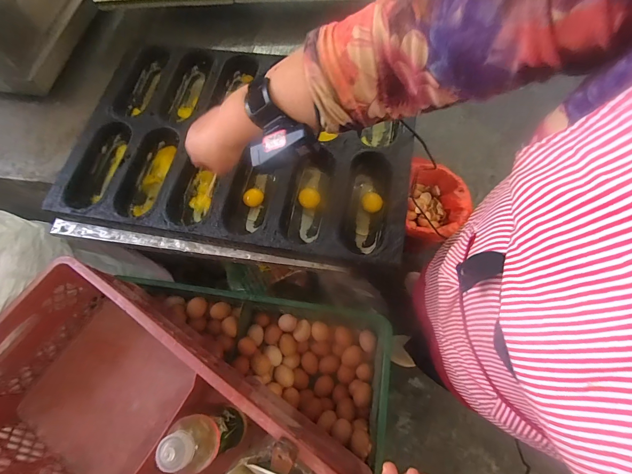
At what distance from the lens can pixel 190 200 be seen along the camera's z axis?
1.877 ft

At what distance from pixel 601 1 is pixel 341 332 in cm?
70.7

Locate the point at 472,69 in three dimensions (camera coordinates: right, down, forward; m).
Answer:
(0.112, -0.120, 0.230)

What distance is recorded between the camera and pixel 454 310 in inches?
16.41

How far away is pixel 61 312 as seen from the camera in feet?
2.056

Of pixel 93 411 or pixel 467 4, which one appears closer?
pixel 467 4

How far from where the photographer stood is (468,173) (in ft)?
4.327

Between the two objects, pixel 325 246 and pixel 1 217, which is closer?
pixel 325 246

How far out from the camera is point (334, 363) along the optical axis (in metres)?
0.766

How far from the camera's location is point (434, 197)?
46.04 inches

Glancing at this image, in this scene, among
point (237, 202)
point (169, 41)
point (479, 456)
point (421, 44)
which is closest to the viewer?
point (421, 44)

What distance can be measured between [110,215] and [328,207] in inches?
14.19

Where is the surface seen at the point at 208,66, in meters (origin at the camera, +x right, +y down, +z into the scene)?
(-0.227, -0.359, 0.676)

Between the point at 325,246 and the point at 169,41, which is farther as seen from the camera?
the point at 169,41

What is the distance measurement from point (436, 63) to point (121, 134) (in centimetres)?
61.9

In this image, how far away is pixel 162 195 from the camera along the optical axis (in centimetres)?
53.6

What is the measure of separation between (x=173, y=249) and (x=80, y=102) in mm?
458

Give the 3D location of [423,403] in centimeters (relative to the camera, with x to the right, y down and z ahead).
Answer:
(36.1, 56.1, 108.3)

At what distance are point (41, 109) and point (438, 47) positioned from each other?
0.873 metres

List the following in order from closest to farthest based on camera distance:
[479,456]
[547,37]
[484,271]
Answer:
[547,37] < [484,271] < [479,456]

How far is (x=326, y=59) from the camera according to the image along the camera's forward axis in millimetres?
277

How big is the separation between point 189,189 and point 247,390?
1.192 ft

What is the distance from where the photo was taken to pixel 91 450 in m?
0.599
